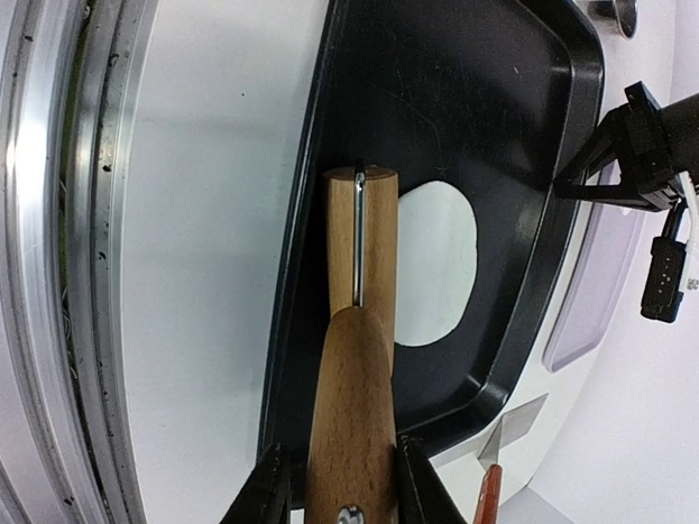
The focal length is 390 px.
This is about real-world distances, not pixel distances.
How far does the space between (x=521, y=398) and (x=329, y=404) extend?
1.277 feet

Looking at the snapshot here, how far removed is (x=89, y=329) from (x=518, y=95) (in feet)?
0.890

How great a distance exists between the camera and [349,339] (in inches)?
4.80

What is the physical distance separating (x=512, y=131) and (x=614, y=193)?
0.281 ft

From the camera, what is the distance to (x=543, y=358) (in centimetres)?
39.2

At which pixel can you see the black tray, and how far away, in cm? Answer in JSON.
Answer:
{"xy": [439, 85], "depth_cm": 18.0}

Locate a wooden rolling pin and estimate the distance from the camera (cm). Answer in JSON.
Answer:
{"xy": [379, 253], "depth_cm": 15.0}

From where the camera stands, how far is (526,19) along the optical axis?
0.202 meters

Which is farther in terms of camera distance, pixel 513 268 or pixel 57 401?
pixel 513 268

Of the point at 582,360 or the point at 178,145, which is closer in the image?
the point at 178,145

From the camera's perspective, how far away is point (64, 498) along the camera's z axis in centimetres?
12.7

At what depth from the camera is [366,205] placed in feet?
0.464

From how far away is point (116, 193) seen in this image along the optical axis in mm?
119

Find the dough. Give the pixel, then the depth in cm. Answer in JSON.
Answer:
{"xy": [439, 264], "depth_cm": 21.9}

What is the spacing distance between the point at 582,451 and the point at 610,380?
0.159 m

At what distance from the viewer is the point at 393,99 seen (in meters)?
0.168

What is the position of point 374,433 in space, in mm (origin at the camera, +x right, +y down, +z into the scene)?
(6, 41, 86)

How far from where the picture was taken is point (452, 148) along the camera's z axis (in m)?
0.200

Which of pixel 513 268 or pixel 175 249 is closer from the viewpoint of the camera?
pixel 175 249

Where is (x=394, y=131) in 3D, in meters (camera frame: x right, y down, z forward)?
(0.021, -0.061, 0.175)
